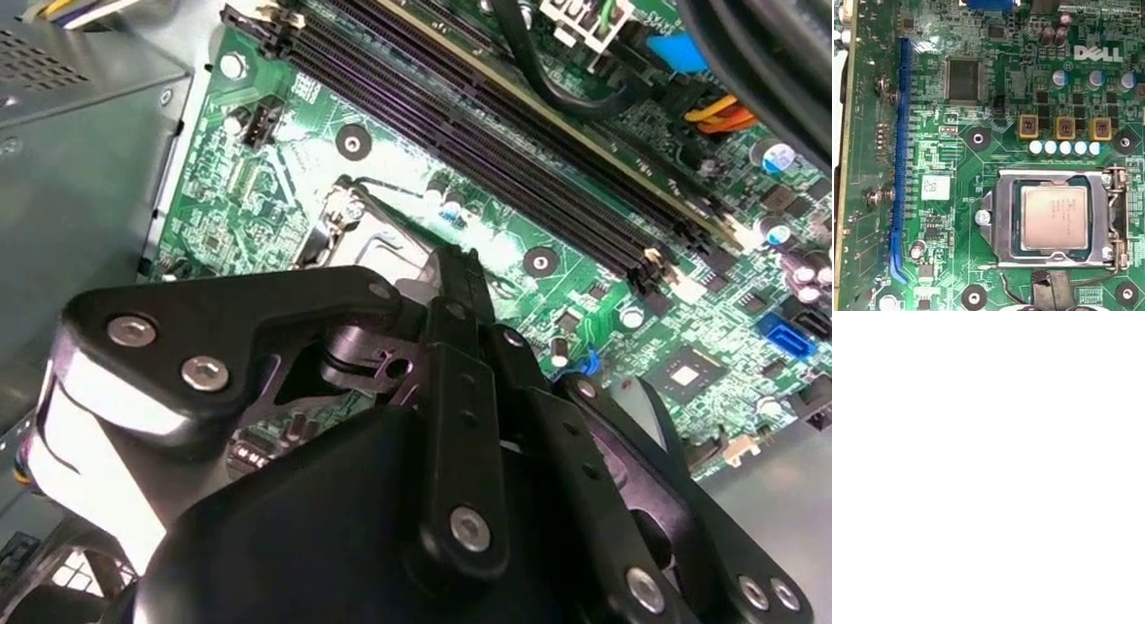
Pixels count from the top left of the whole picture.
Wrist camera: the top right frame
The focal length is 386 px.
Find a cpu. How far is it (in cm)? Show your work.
Location: (1054, 218)
Endpoints: (1020, 218), (1087, 218)
Apparent size = 1087 − 1020 = 67 px
True size ≈ 3.2 cm
Depth = focal length × true size ÷ apparent size = 386 × 3.2 ÷ 67 = 18.4 cm
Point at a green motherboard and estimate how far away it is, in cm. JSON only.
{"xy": [1004, 159], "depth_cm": 19.0}
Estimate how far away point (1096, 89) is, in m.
0.20
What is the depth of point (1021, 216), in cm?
18.3
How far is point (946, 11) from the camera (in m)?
0.20
